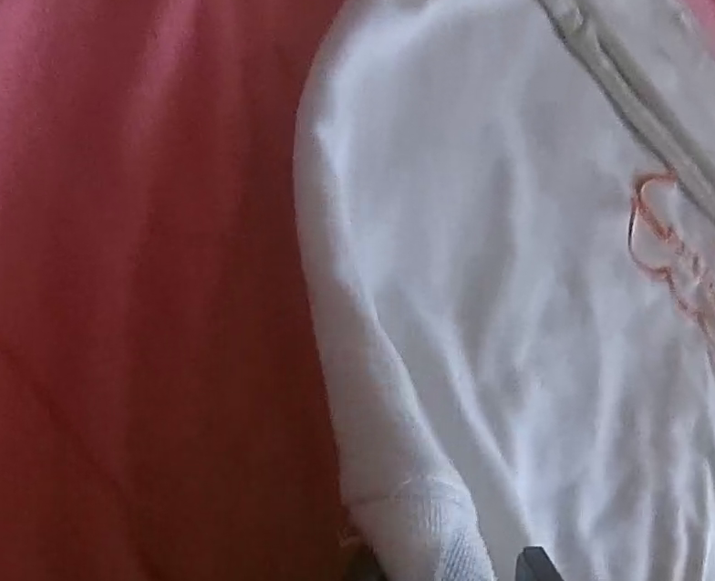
Input: Compare the depth of point (711,198) and the white sweatshirt at (538,237). Which is farther?
Output: Point (711,198) is the farther one.
Input: The pink floral bedsheet at (83,237) or point (504,420), which one's closer?
Output: The pink floral bedsheet at (83,237), I think.
Input: What's the depth to point (362,88)?
Output: Roughly 227 mm from the viewpoint.
Input: I want to know how far point (249,388) is from the camera.
Output: That's 182 mm.
